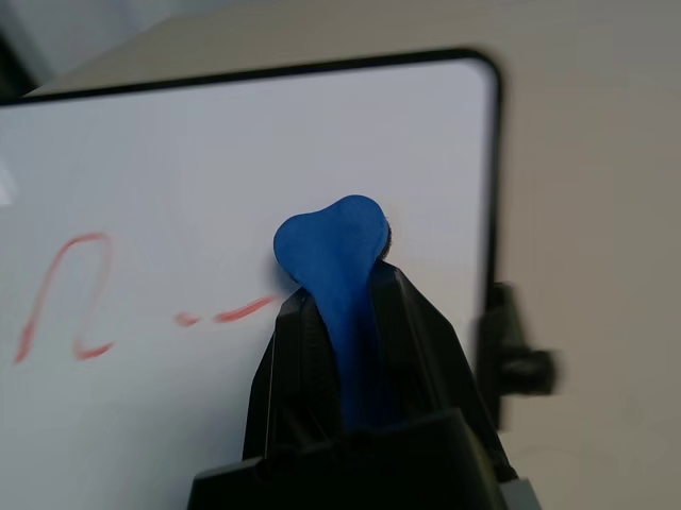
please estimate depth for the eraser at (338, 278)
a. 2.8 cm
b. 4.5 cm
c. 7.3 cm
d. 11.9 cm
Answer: d. 11.9 cm
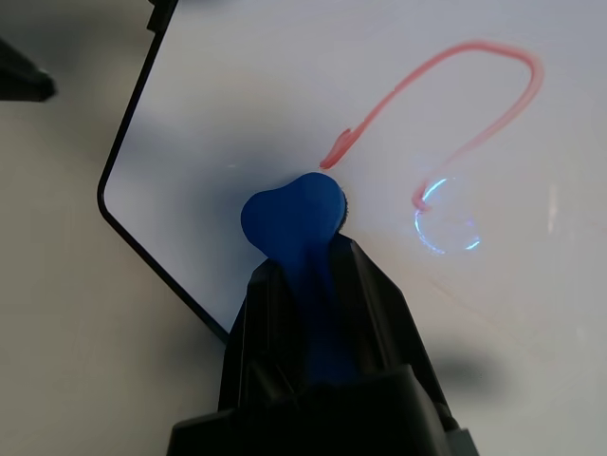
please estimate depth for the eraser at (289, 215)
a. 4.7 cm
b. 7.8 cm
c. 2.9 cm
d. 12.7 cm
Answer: d. 12.7 cm
